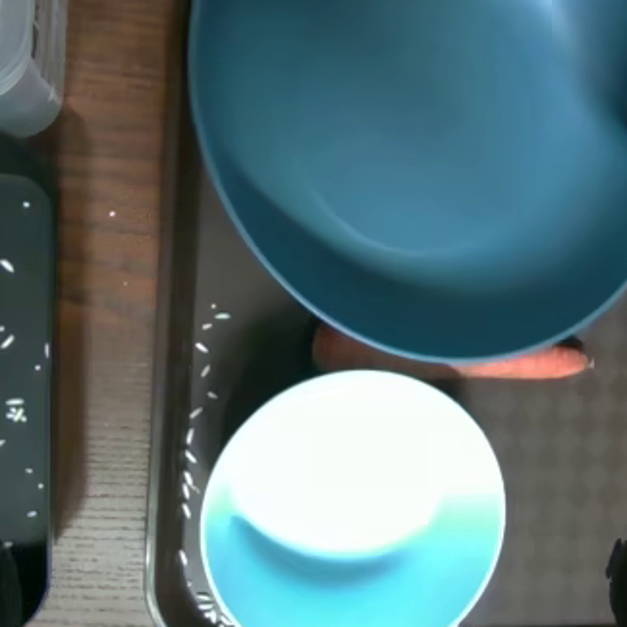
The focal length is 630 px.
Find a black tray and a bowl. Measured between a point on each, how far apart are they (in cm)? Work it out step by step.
Black tray: pixel (599, 435), depth ≈ 30.4 cm
Bowl: pixel (354, 504), depth ≈ 28.3 cm
Gap in the image plane ≈ 12.4 cm
Depth gap = 30.4 − 28.3 = 2.1 cm
Total distance = √(gap in the image plane² + depth gap²) = √(12.4² + 2.1²) = 12.6 cm
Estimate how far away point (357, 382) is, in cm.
26.4
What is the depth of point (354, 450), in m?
0.280
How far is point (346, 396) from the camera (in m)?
0.273
